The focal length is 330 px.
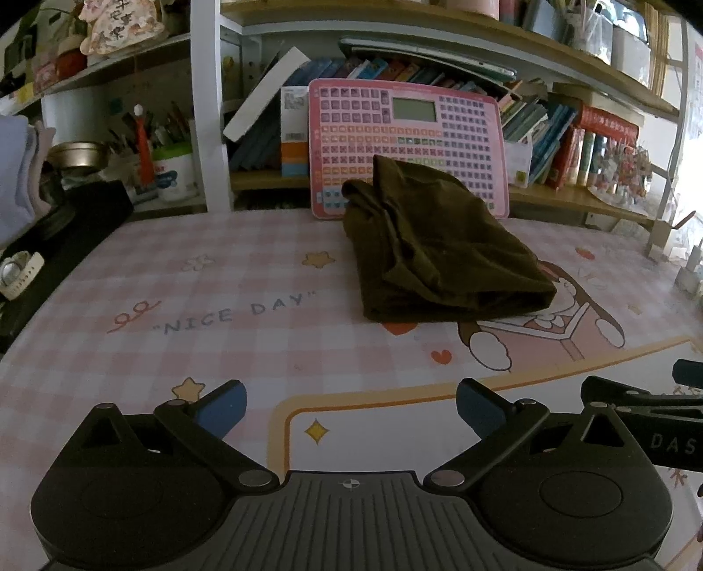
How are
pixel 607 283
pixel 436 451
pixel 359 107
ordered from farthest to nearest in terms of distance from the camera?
1. pixel 359 107
2. pixel 607 283
3. pixel 436 451

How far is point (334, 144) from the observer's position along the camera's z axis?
41.7 cm

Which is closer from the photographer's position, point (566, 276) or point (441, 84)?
point (566, 276)

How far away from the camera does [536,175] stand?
1.765ft

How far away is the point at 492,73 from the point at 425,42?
14.5 cm

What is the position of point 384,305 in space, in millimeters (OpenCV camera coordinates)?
(25, 2, 260)

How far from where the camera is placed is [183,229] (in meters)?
0.42

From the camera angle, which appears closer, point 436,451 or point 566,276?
point 436,451

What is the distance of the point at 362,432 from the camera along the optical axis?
191 mm

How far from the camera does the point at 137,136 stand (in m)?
0.40

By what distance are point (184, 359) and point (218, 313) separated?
59 millimetres

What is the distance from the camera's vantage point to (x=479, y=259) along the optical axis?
0.868 feet

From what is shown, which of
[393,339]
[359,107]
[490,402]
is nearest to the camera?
[490,402]

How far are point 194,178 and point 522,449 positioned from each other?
593 mm

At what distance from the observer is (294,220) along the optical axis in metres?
0.44

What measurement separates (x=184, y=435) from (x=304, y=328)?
19.4 centimetres

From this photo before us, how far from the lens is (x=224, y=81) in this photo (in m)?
0.47

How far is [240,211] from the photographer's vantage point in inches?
18.24

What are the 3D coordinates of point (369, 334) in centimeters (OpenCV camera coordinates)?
(1.4, 2.6, 26.2)

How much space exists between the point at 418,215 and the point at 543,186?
0.42 m

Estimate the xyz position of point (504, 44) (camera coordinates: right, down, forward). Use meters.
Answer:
(0.272, -0.465, 0.405)

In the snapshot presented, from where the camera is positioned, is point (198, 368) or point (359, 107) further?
point (359, 107)

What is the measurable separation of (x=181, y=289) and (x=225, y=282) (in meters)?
0.05
